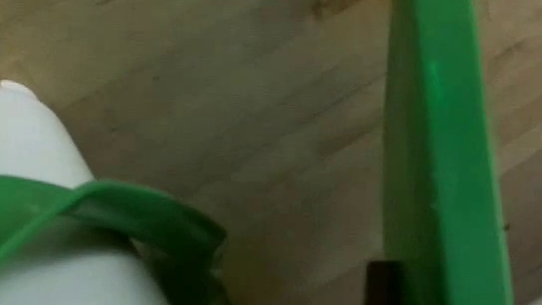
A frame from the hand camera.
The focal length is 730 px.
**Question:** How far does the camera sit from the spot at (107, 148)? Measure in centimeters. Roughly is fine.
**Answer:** 28

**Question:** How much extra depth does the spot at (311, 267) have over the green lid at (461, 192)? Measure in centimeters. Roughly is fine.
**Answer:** 26

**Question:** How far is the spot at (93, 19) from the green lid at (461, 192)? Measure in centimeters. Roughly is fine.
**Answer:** 16

